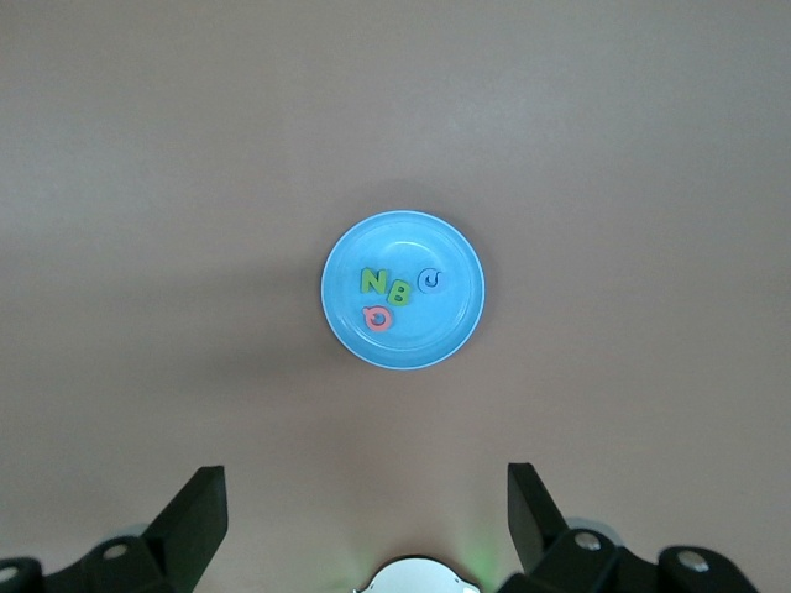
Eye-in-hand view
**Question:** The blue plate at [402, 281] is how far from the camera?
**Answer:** Somewhere near 595 millimeters.

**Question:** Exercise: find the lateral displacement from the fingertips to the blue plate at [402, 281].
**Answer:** For the blue plate at [402, 281]: 20 millimeters to the right.

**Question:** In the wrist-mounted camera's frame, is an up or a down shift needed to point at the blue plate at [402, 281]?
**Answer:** Camera frame says up.

